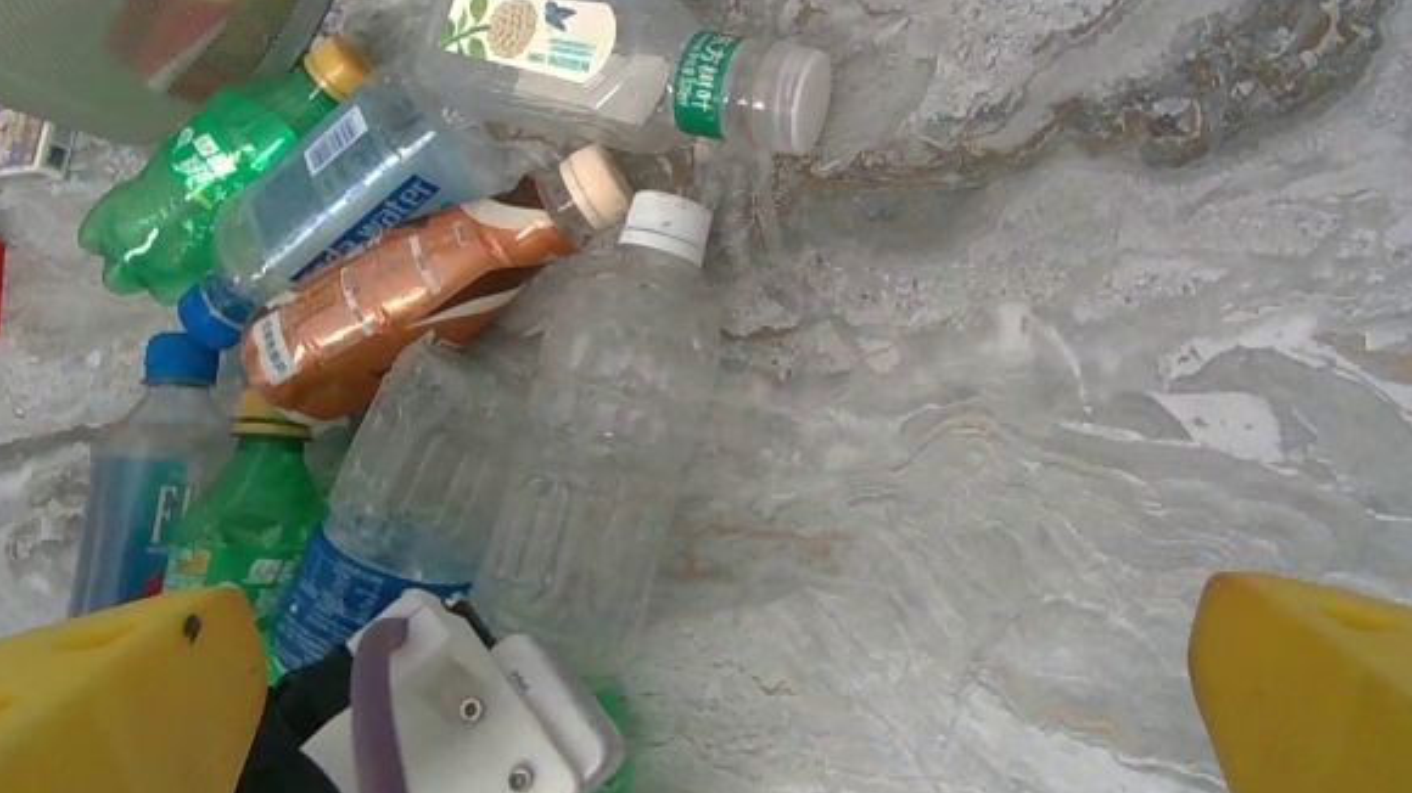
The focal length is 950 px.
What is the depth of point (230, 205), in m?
0.42
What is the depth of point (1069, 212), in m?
0.32
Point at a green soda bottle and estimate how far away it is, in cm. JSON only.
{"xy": [154, 225], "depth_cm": 43.7}
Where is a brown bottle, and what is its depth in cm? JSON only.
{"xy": [439, 278], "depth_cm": 36.5}
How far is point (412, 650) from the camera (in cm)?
23.3
